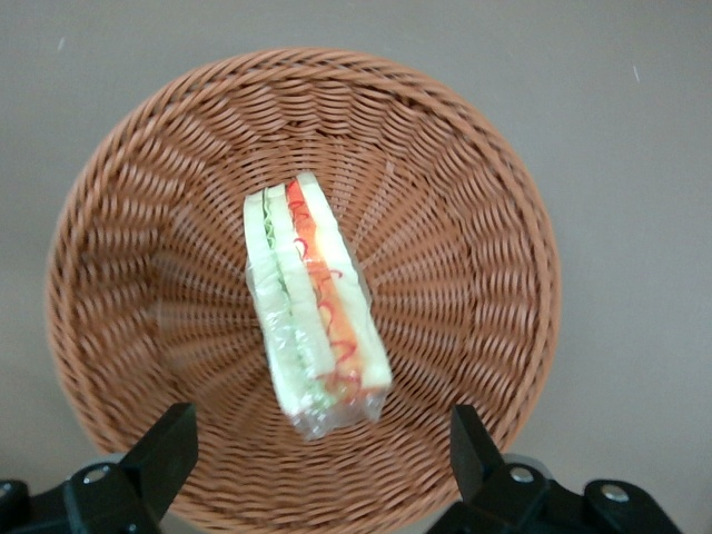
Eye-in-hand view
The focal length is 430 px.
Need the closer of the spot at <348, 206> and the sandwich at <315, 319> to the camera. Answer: the sandwich at <315, 319>
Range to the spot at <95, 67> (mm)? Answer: 274 mm
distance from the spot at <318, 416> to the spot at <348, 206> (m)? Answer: 0.151 m
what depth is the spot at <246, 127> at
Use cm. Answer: 26.3 cm
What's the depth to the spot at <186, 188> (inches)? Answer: 10.8 in
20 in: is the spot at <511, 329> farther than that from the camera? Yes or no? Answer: no
